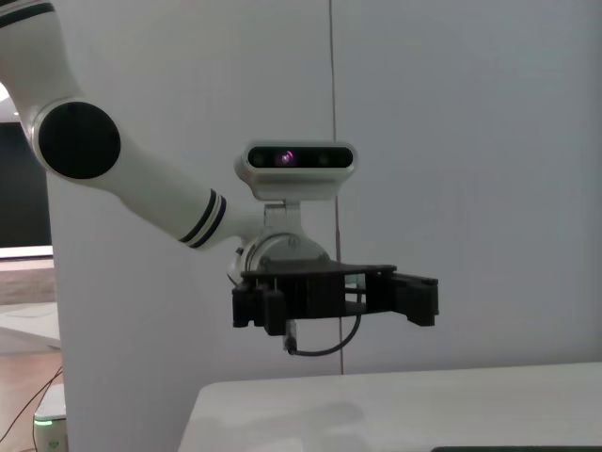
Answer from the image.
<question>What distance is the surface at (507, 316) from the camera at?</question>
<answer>Around 77.9 cm.</answer>
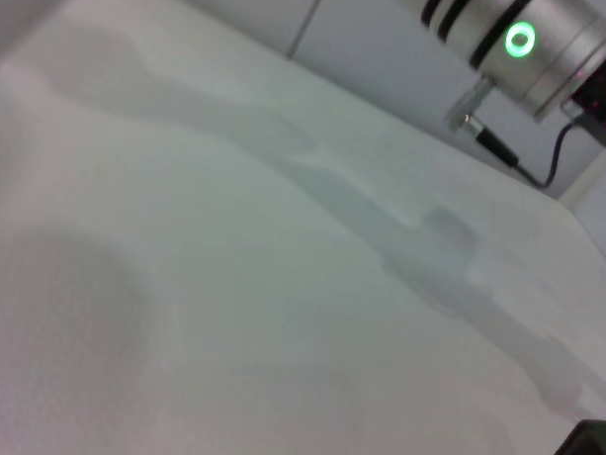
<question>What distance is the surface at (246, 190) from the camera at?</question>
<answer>Around 42.5 cm.</answer>
